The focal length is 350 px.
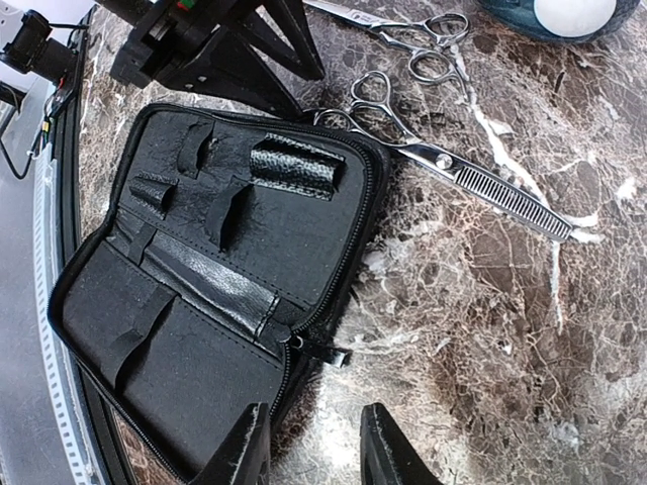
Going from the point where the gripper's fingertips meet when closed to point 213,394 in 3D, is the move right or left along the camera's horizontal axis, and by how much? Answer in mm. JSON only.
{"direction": "left", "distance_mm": 57}

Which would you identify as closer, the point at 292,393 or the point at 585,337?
the point at 585,337

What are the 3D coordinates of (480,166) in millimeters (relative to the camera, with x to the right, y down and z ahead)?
(83, -38, 156)

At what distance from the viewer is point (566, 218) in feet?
0.438

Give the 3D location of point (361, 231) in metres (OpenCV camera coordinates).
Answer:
(0.022, -0.005, 0.162)

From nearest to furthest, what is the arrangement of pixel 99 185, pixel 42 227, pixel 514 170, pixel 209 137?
1. pixel 514 170
2. pixel 209 137
3. pixel 99 185
4. pixel 42 227

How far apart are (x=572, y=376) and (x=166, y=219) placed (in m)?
0.258

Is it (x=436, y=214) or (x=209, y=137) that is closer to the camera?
(x=436, y=214)

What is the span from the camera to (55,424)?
268mm

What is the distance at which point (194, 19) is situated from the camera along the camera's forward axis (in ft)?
0.377

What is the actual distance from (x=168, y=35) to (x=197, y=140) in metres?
0.110

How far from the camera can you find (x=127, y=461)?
0.715ft

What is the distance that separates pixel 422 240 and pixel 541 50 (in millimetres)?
137

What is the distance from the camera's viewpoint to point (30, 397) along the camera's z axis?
11.81 inches

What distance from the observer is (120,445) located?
0.224 meters

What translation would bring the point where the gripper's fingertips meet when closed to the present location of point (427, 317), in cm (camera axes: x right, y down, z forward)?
(5.2, -1.7, 6.1)

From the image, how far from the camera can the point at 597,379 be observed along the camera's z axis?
11.3 cm

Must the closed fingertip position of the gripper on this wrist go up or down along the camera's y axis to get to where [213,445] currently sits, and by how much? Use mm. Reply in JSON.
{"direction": "down", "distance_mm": 65}

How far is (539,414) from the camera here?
0.122 m

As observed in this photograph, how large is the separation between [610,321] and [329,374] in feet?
0.465

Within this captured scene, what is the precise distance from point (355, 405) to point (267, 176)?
131mm

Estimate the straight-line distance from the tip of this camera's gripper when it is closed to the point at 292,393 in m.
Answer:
0.073

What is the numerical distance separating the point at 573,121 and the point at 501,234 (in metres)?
0.076

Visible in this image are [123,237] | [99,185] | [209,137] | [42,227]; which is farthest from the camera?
[42,227]

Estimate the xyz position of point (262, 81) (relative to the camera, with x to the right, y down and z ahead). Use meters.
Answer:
(-0.025, -0.078, 0.153)

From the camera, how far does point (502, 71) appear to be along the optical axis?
15.7 cm

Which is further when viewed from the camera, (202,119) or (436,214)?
(202,119)
